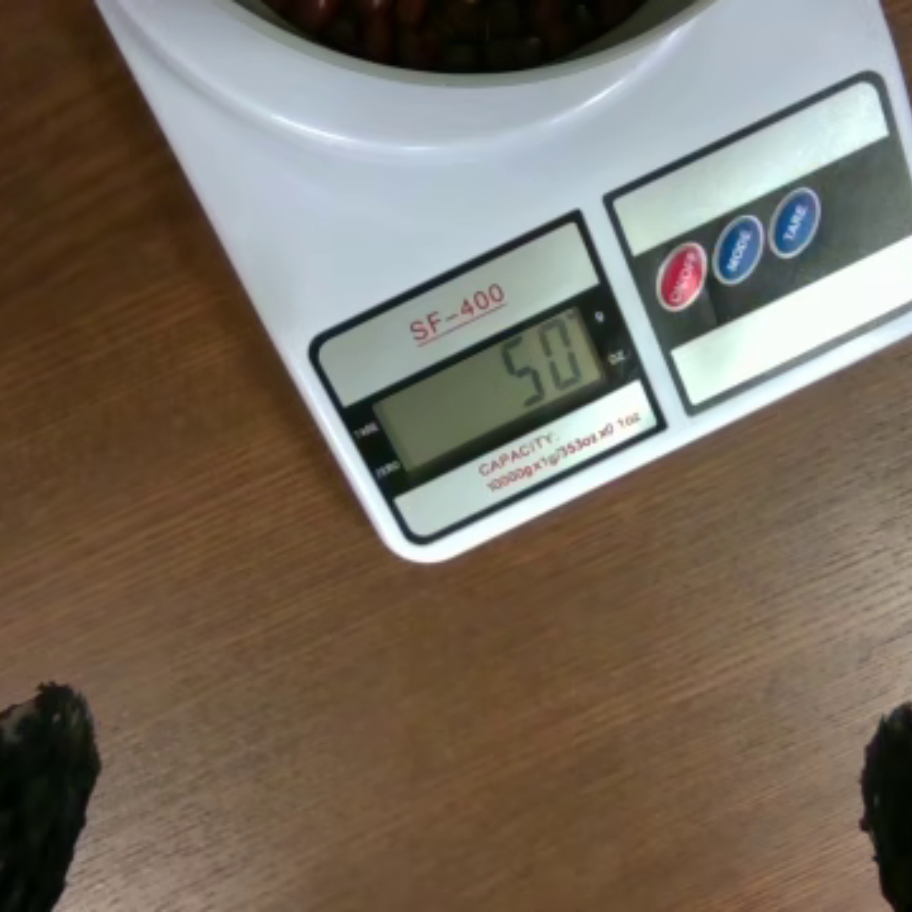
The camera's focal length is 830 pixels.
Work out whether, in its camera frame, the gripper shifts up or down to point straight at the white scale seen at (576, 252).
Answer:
up
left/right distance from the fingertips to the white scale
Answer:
right: 0.7 inches
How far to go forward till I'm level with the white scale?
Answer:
4.5 inches
